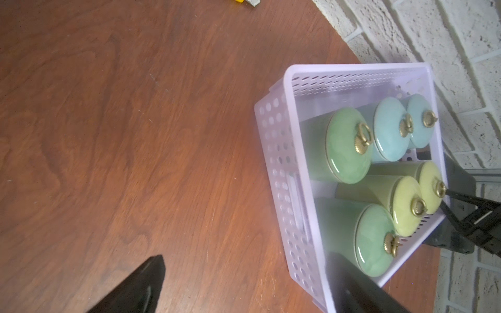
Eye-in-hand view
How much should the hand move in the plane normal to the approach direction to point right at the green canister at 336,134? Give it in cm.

Right by 10.4 centimetres; up by 2.2 centimetres

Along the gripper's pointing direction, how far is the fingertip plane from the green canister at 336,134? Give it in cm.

13.1 centimetres

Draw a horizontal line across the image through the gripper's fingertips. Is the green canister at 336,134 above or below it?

Above

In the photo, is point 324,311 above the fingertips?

No

